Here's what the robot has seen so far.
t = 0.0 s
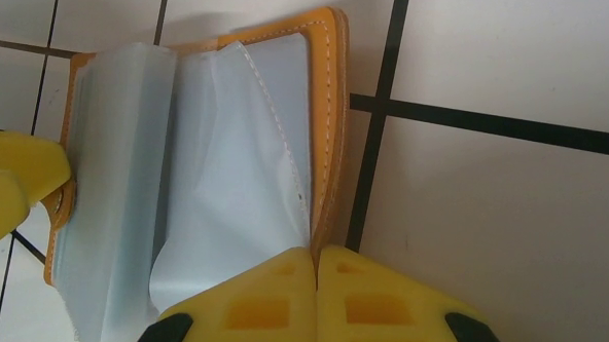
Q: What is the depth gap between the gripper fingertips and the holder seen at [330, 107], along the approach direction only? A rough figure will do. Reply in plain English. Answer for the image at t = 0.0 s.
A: Approx. 0.02m.
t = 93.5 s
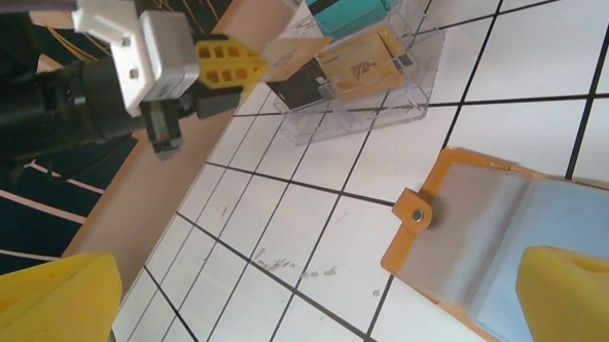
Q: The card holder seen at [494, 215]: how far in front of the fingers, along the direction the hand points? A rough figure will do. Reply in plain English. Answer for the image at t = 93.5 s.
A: Roughly 0.13m.
